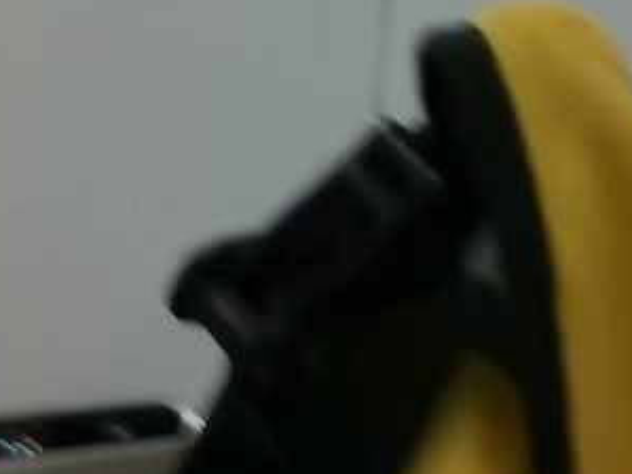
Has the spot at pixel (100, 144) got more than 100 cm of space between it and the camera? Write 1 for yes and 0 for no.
0
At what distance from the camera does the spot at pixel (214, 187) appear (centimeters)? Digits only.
70.3
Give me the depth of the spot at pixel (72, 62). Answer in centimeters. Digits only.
69.9
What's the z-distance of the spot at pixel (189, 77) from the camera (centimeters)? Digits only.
71.0
